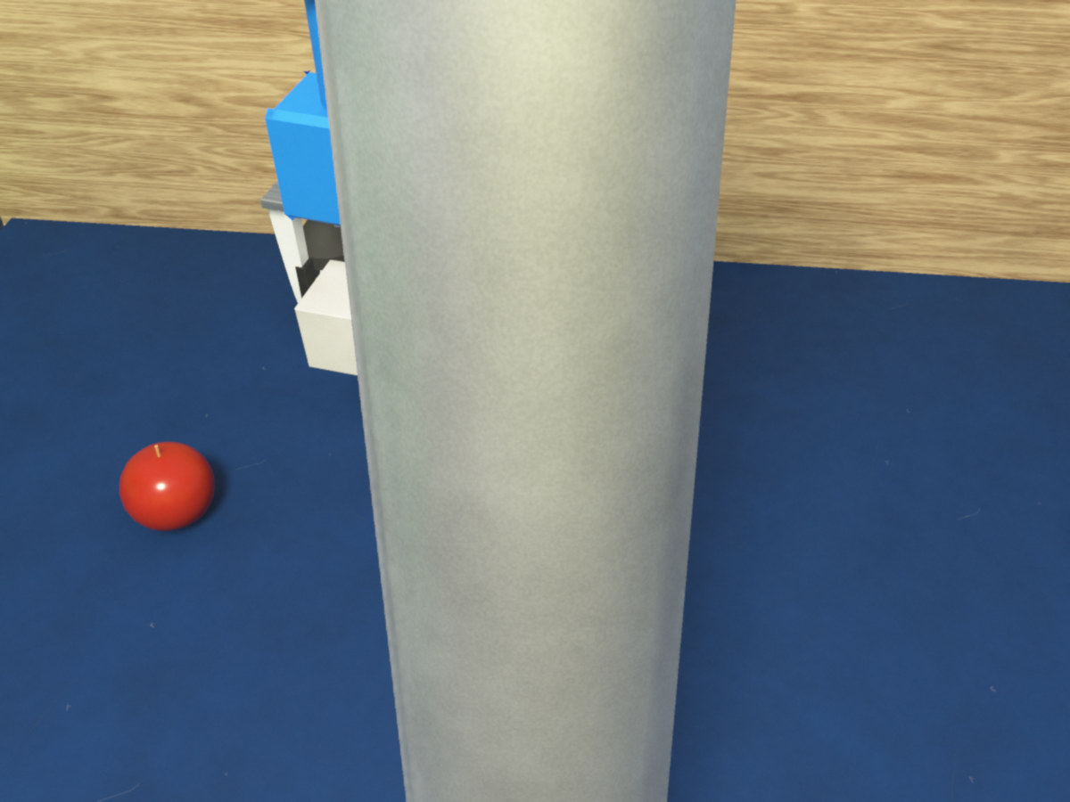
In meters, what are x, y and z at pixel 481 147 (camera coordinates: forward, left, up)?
(0.164, 0.008, 0.040)

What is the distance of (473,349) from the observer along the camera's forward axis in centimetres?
18.4

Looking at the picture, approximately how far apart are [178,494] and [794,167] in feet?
2.20

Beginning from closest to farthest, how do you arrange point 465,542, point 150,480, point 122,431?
point 465,542 → point 150,480 → point 122,431

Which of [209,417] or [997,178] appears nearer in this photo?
[209,417]

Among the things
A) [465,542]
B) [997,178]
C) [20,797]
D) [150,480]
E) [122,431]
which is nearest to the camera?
[465,542]

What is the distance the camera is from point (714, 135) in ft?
0.60

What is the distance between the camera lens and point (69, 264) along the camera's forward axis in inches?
43.34

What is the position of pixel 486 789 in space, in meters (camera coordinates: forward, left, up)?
(0.246, 0.011, -0.091)

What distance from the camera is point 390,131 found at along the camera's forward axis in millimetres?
169

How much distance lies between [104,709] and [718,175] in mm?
648

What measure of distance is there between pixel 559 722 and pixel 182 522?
0.63 metres

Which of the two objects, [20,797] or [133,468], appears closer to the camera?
[20,797]

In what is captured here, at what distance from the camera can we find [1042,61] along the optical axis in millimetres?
974

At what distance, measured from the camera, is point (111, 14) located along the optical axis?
3.313 ft

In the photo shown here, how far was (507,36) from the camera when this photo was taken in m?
0.15

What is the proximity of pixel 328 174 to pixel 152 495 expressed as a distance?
1.203 feet

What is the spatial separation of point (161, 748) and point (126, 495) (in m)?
0.20

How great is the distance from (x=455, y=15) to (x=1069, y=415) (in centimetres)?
94.5

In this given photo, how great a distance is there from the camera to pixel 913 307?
1.08 metres

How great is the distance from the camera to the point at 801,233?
3.639 feet

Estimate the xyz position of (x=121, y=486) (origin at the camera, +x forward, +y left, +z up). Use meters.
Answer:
(0.790, 0.312, -0.065)

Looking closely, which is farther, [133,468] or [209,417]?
[209,417]
